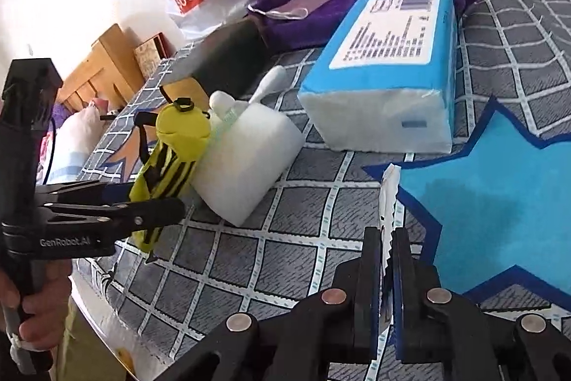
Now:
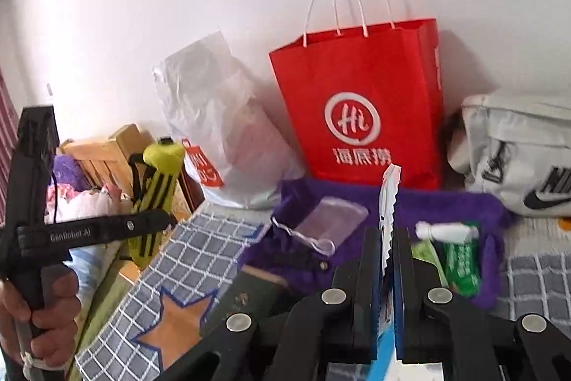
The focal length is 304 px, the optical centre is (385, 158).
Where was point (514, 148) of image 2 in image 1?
out of view
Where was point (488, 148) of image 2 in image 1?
out of view
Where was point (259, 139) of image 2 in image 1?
out of view
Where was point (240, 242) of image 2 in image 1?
hidden
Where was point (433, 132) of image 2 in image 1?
out of view
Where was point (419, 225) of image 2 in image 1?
out of view
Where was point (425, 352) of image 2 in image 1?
on the gripper
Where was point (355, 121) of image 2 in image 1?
out of view
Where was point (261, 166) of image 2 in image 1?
out of view
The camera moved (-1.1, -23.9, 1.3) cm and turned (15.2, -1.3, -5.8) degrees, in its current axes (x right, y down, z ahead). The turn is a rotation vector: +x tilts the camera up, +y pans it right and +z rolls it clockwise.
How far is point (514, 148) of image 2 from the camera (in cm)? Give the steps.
In image 1: out of view, so can't triangulate
Depth by eye ≈ 39.0 cm
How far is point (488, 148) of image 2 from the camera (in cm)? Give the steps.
In image 1: out of view, so can't triangulate
Depth by eye ≈ 41.8 cm
